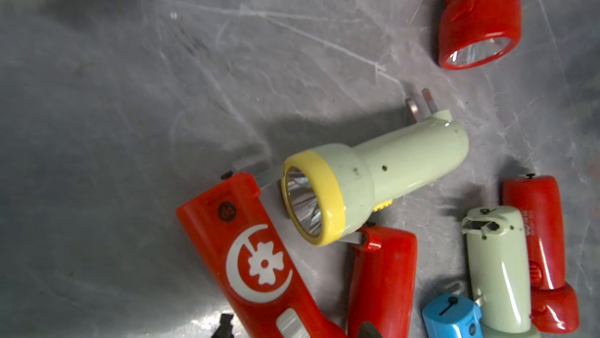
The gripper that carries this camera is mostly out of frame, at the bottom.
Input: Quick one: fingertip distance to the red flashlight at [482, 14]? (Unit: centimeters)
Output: 20.0
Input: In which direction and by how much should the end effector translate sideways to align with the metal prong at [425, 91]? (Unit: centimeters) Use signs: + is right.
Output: 8.9
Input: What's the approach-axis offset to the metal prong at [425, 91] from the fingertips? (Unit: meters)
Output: 0.122
